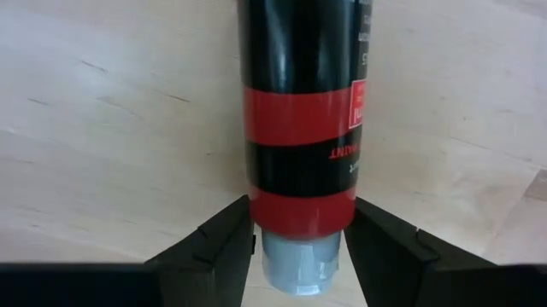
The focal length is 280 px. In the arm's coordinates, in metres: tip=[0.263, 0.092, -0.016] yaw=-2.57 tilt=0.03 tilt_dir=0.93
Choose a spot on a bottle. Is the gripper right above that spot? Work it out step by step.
Bottle: pixel (302, 35)
Spot straight below the gripper: (301, 204)
Error right in the picture ~ -0.003 m
Error up in the picture ~ 0.060 m
Picture right, in the arm's axes = (cos(yaw), sin(yaw)) = (cos(-2.57), sin(-2.57)) = (-0.841, -0.541)
Picture up, in the arm's axes = (-sin(yaw), cos(yaw)) = (0.541, -0.841)
Move = error right * picture right + error up * picture up = -0.003 * (-0.841, -0.541) + 0.060 * (0.541, -0.841) = (0.035, -0.049) m
Target = tip + move = (0.263, 0.092) + (0.035, -0.049) = (0.298, 0.043) m
Distance to move = sqrt(0.035**2 + (-0.049)**2) = 0.060 m
Lined up (within 0.02 m)? 0.060 >= 0.02, so no
